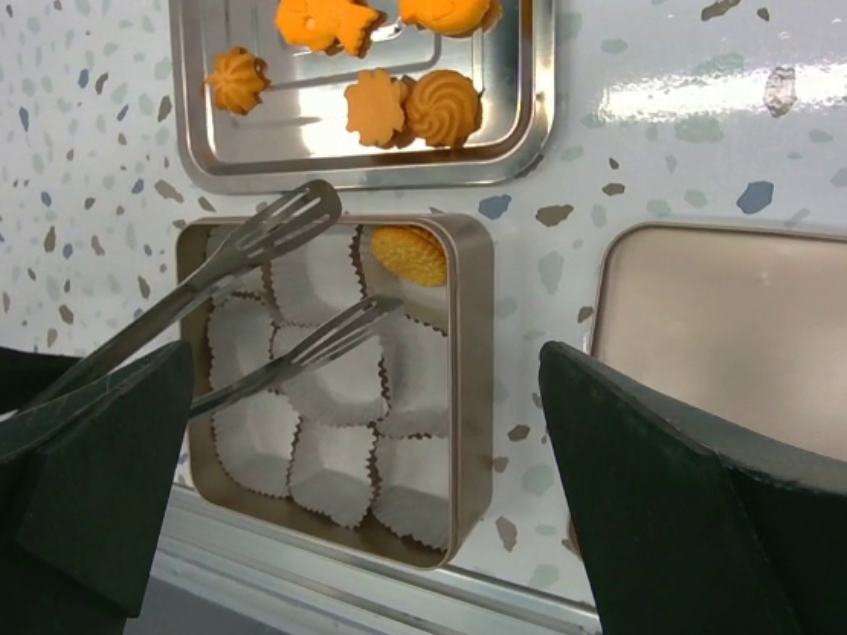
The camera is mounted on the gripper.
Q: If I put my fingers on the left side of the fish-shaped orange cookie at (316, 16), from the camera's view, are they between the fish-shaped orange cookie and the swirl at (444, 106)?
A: no
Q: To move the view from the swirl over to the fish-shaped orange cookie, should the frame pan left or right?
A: left
